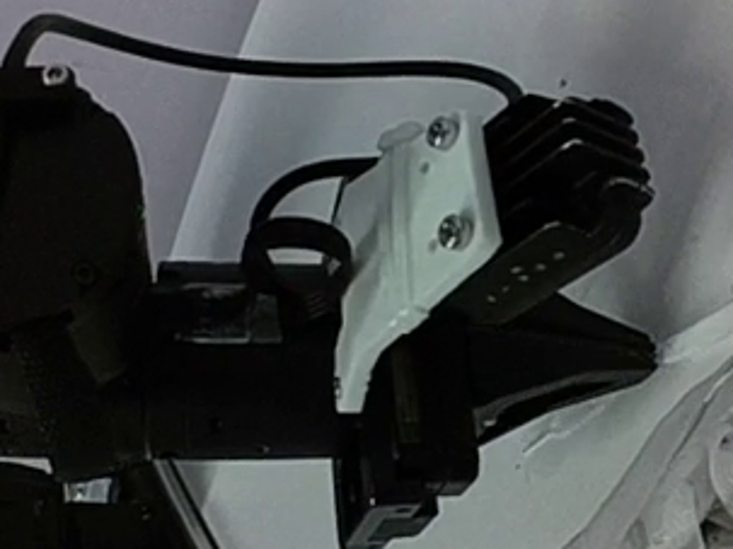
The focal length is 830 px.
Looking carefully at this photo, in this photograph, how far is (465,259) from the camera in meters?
0.164

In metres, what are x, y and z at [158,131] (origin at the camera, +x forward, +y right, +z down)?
(0.617, -0.159, -0.108)

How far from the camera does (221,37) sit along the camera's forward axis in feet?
1.990

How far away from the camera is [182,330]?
0.701 ft

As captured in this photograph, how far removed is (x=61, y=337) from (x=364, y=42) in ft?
1.113

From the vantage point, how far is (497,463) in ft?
1.041

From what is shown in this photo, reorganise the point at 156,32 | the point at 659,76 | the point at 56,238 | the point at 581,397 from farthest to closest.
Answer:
the point at 156,32
the point at 659,76
the point at 581,397
the point at 56,238

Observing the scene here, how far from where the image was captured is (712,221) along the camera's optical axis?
252 millimetres

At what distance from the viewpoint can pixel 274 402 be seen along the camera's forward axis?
0.709 feet

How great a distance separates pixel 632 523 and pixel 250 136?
456 millimetres

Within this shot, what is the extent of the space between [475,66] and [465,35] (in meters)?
0.032

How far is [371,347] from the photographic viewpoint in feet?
0.648

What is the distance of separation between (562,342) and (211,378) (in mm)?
100

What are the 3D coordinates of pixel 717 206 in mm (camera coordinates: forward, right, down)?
(252, 113, -23)

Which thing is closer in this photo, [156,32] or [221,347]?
[221,347]

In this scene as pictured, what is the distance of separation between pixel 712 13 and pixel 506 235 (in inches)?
6.36

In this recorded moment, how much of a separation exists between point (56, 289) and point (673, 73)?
0.730ft

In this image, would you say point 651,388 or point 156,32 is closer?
point 651,388

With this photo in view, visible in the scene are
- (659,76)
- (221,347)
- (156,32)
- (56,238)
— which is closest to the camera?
(56,238)

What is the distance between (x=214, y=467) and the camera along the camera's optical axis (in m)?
0.526

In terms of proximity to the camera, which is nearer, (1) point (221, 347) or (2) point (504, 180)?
(2) point (504, 180)

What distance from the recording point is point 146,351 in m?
0.209

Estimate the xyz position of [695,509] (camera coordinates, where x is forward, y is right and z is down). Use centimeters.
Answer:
(13.5, 5.7, 4.2)
